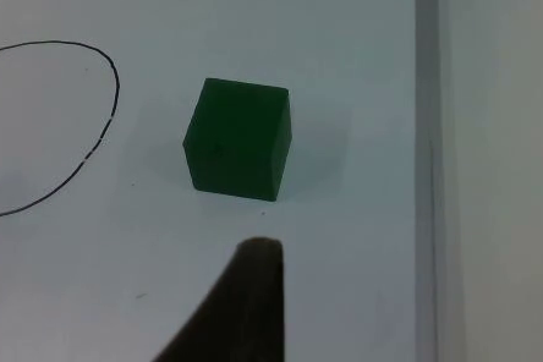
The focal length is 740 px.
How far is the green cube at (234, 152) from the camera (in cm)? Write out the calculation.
Actual size ≈ 6.5 cm
Edge pixels: (229, 194), (245, 82)
Size in pixels = √((245 - 229)² + (194 - 82)²) = 113 px
Depth = focal length · actual size / size in pixels = 740 · 6.5 / 113 = 42.6 cm
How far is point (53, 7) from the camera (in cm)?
54.7
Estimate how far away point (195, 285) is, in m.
0.397
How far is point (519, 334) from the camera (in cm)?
37.6
